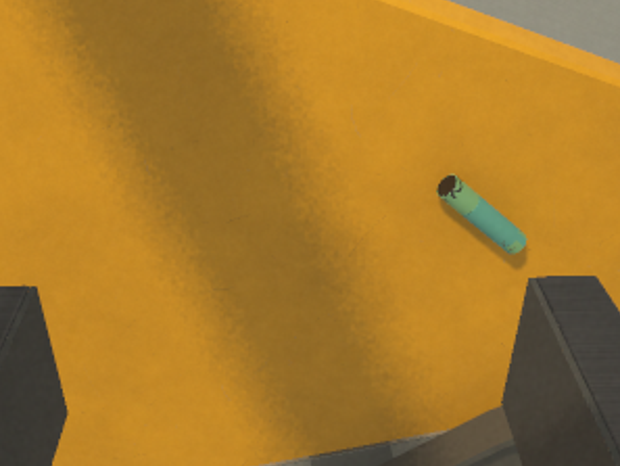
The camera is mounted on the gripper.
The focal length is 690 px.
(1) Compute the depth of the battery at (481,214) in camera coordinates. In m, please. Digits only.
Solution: 0.269
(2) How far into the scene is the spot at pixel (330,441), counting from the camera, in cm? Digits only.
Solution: 36.7
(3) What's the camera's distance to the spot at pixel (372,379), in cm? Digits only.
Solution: 34.0
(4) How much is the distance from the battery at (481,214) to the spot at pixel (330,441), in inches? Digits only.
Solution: 6.2
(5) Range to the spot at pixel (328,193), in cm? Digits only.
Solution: 27.1
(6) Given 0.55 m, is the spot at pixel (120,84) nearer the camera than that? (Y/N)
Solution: Y
